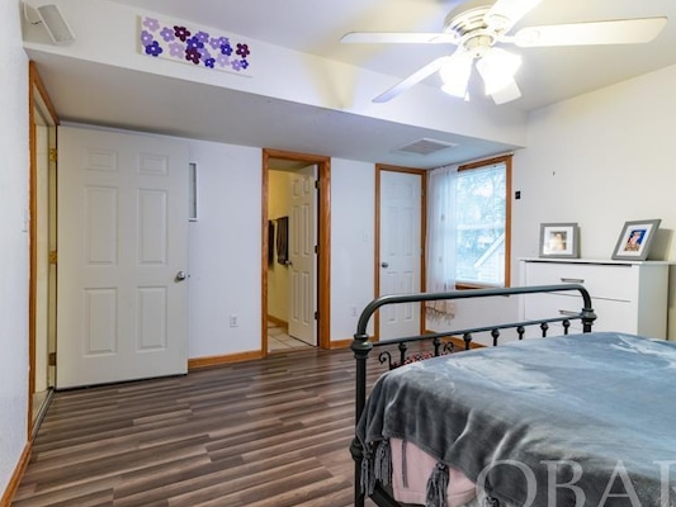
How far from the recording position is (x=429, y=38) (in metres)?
1.75

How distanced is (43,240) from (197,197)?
1.26m

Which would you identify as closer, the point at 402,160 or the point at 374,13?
the point at 374,13

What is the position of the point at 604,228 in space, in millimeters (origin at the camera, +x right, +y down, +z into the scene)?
(2185, -206, 3229)

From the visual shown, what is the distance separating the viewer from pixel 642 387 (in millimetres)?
1203

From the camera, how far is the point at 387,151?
3908 mm

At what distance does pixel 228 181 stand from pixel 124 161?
0.94 metres

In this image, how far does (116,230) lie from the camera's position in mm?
2914

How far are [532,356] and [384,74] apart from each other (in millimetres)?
2275

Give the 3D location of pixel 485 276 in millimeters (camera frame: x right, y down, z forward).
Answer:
(1604, 257, 4210)

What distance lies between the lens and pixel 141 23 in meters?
2.01

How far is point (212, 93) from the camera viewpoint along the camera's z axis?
234 centimetres

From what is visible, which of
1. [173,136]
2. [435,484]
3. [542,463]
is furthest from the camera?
[173,136]

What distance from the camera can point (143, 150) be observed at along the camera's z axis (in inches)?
118

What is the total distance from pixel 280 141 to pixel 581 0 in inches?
92.1

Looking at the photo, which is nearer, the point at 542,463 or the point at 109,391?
the point at 542,463

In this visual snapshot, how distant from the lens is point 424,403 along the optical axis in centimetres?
119

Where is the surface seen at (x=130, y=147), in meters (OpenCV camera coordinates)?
(-1.72, -0.87, 2.93)

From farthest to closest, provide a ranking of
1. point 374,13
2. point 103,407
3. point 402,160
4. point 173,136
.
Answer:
point 402,160
point 173,136
point 103,407
point 374,13

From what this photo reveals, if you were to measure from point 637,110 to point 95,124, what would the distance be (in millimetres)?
4267

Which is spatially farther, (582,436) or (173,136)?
(173,136)

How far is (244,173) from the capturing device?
144 inches

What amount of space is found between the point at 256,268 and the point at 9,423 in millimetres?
2390
